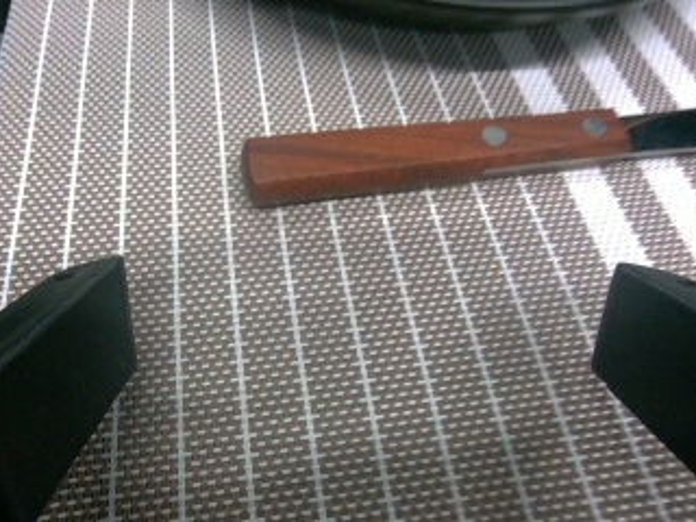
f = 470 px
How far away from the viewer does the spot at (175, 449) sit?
Depth: 0.090 meters.

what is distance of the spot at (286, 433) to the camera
Its depth is about 0.093 meters.

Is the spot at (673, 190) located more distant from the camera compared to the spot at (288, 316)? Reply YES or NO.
YES.

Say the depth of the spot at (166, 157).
0.123 meters, roughly.

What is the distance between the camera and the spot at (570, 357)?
About 0.106 meters from the camera.

